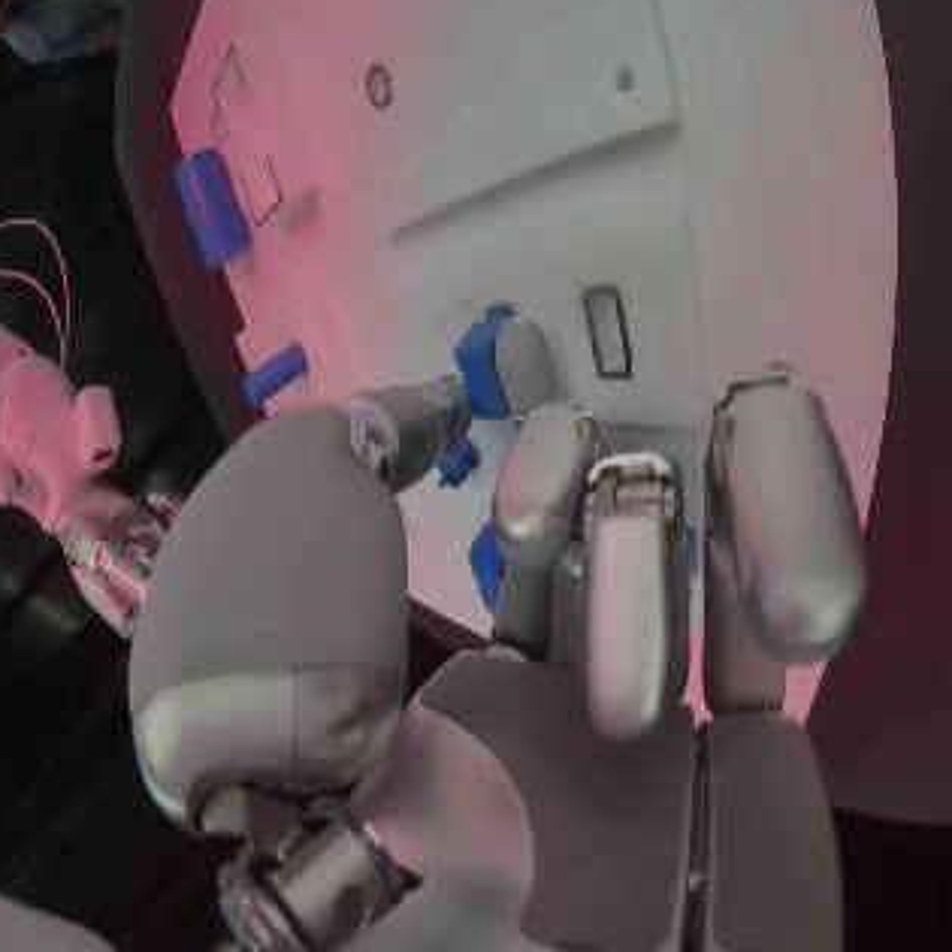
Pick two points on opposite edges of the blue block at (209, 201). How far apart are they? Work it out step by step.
Real size ≈ 5.9 cm
Opposite edges: (194, 155), (229, 259)
Apparent size = √((229 − 194)² + (259 − 155)²) = 110 px
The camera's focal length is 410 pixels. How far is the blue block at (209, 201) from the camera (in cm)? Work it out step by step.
Distance from the camera = focal length × real size / apparent size = 410 × 5.9 / 110 = 22.0 cm
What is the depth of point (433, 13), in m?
0.100
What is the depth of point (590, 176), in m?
0.105
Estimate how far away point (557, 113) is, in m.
0.095
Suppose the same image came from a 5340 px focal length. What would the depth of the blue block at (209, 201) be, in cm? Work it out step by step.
Distance from the camera = focal length × real size / apparent size = 5340 × 5.9 / 110 = 286.4 cm
